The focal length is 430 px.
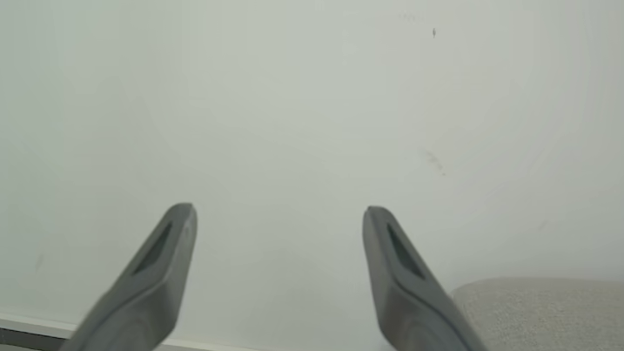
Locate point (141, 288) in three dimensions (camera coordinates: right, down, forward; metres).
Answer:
(-0.033, 0.022, 0.079)

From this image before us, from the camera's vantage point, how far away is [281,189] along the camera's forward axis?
0.624 m

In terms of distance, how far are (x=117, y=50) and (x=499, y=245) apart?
611 millimetres

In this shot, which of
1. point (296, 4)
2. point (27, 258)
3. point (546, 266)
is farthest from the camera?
point (27, 258)

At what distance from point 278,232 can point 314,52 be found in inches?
10.59

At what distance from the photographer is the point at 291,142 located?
60.0 cm

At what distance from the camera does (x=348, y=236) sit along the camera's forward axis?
636mm

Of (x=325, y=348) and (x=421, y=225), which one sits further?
(x=325, y=348)

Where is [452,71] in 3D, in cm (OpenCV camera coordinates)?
(17.6, -13.2, 55.2)

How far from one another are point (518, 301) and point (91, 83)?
619 millimetres

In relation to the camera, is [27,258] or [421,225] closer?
[421,225]

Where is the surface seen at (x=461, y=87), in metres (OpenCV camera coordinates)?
(0.190, -0.113, 0.557)

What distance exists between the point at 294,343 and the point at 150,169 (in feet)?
1.230

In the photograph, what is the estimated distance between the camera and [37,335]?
2.467 ft

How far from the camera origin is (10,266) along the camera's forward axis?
0.716m

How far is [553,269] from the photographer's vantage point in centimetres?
62.2

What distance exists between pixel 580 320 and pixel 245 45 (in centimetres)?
48.9

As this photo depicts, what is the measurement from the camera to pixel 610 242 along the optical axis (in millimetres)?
601

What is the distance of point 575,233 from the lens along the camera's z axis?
0.602m

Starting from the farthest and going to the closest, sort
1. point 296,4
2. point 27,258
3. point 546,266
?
1. point 27,258
2. point 546,266
3. point 296,4

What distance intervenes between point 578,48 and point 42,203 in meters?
0.812

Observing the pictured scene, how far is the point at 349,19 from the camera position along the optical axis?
0.545 m
